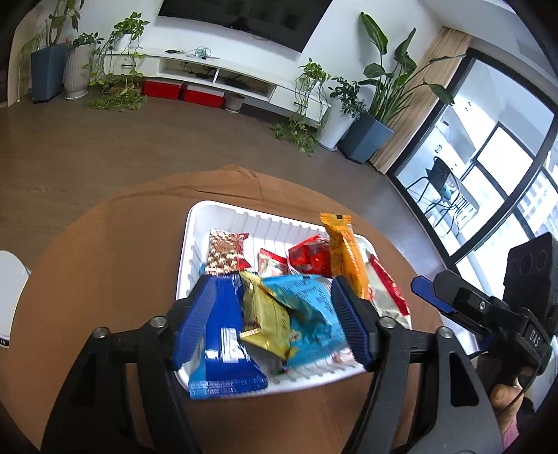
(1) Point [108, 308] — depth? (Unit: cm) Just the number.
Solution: 19.1
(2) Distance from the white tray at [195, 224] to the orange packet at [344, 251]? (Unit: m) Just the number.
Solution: 0.188
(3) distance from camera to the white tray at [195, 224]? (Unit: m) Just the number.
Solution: 0.268
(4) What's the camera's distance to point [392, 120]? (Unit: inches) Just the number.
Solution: 92.8
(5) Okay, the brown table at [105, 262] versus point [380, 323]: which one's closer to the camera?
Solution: point [380, 323]
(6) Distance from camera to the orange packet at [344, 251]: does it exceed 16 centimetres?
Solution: Yes
